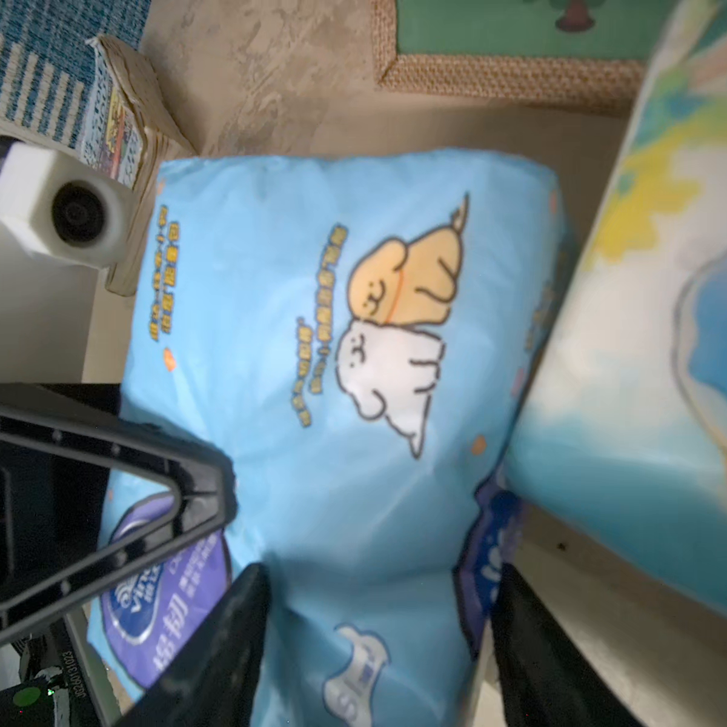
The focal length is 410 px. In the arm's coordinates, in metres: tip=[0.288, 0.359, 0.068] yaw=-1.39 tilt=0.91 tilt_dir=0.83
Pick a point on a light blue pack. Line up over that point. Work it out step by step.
Light blue pack: at (348, 291)
Going straight down, the gripper lands at: (383, 593)
Error right in the image ≈ 0.012 m (measured parallel to the ground, though from here the point appears left of the landing spot)
Error up in the image ≈ 0.059 m
Image right, in the arm's axes = (cos(yaw), sin(yaw)) = (cos(-1.39), sin(-1.39)) = (0.180, -0.984)
Image up, in the arm's axes = (-sin(yaw), cos(yaw)) = (0.984, 0.180)
Move = error right × image right + error up × image up = 0.012 × (0.180, -0.984) + 0.059 × (0.984, 0.180) = (0.060, -0.001) m
Target = tip + move = (0.288, 0.359) + (0.060, -0.001) = (0.348, 0.358) m
Distance to move = √(0.060² + (-0.001)²) = 0.060 m
Lined up before the move (within 0.02 m)? 0.060 ≥ 0.02, so no
